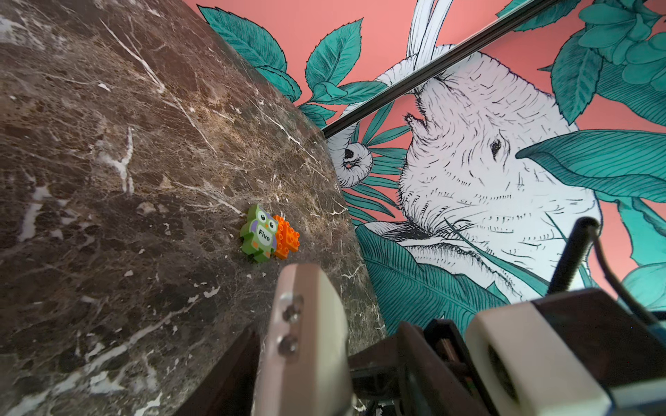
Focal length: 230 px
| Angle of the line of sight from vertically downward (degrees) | 70 |
